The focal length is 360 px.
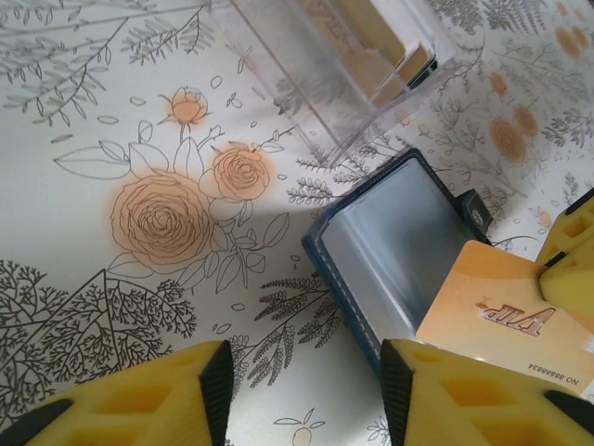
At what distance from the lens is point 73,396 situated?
0.213 ft

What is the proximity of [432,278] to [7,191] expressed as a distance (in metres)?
0.19

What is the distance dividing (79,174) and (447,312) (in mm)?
163

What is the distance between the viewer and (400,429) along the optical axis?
0.274ft

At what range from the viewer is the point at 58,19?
15.2cm

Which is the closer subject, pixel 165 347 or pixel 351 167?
pixel 165 347

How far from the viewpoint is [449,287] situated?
15.6 cm

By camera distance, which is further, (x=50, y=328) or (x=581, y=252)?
(x=581, y=252)

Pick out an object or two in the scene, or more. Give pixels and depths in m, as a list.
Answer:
- tabletop (93,139): 0.144 m

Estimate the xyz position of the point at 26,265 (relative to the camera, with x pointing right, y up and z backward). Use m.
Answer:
(-0.093, -0.014, -0.122)

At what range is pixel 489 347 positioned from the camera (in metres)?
0.16

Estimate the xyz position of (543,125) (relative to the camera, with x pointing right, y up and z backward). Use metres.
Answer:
(0.211, 0.085, -0.311)

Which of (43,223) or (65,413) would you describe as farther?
(43,223)

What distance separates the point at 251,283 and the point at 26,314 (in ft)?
0.26

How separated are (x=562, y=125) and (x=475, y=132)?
131 mm

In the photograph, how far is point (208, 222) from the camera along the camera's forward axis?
0.506 ft

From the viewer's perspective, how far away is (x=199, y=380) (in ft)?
0.24

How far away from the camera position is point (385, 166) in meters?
0.21
